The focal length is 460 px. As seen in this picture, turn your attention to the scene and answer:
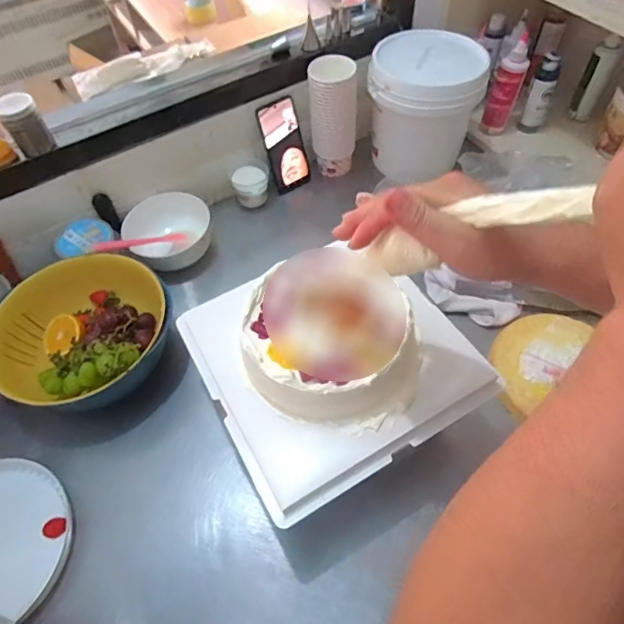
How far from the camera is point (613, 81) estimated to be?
0.900 meters

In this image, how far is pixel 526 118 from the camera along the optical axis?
93.8 centimetres

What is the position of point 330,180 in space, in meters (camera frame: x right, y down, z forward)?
(0.039, -0.270, 0.936)

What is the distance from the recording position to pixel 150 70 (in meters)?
0.858

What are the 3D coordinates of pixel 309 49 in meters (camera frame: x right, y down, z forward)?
(-0.005, -0.467, 0.814)

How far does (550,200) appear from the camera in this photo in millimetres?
257

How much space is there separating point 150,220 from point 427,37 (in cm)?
59.9

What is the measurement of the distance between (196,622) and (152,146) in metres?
0.703

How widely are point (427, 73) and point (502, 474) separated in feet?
2.469

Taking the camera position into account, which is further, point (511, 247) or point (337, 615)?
point (337, 615)

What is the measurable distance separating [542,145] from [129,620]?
3.513 ft

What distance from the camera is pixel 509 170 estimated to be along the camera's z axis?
81.8 cm

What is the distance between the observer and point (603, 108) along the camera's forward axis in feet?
3.086

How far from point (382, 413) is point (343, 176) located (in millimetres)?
592

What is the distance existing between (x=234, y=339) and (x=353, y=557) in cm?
29.1

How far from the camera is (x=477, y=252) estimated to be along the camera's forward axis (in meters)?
0.299

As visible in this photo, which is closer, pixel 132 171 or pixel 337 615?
pixel 337 615

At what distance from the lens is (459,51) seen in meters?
0.825

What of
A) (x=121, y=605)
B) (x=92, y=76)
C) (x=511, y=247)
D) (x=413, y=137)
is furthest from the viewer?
(x=413, y=137)

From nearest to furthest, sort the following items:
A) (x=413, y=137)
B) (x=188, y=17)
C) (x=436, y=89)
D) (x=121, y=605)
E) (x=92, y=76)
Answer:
1. (x=121, y=605)
2. (x=436, y=89)
3. (x=92, y=76)
4. (x=413, y=137)
5. (x=188, y=17)

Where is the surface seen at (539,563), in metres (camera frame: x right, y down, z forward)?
(0.088, 0.098, 0.178)

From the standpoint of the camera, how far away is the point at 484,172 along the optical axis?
2.766 ft

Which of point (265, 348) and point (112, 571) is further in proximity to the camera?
point (112, 571)
